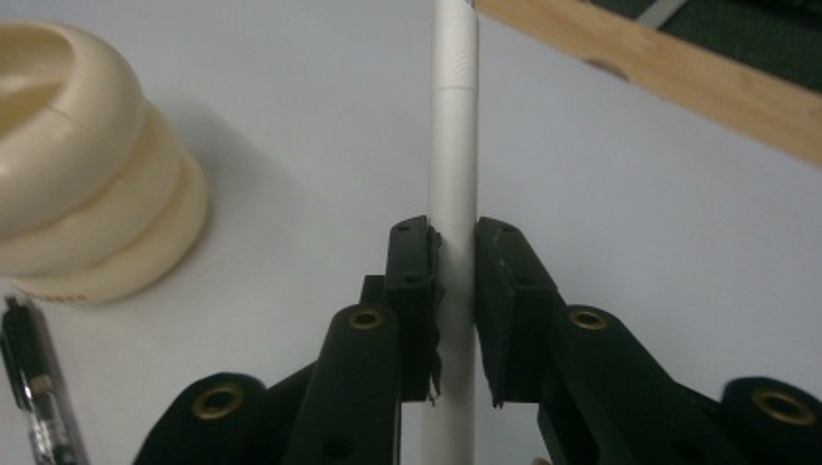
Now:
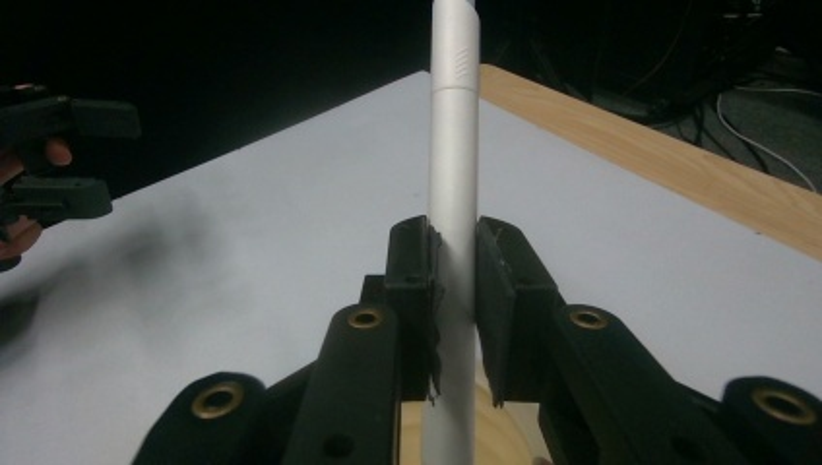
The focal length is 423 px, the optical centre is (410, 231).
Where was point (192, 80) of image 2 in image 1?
out of view
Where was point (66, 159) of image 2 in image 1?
out of view
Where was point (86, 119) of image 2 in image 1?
moved
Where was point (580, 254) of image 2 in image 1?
[286, 20]
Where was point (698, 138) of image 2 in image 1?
out of view
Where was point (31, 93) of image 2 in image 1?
moved
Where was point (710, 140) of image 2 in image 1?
out of view
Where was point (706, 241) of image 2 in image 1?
[390, 0]
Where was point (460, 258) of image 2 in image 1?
moved
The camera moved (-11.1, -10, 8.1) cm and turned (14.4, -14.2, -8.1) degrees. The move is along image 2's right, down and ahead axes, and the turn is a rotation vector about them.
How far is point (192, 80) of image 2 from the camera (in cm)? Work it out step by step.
In image 1: out of view, so can't triangulate
Depth: about 48.4 cm
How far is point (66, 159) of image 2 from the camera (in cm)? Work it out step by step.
In image 1: out of view, so can't triangulate
Depth: about 30.0 cm
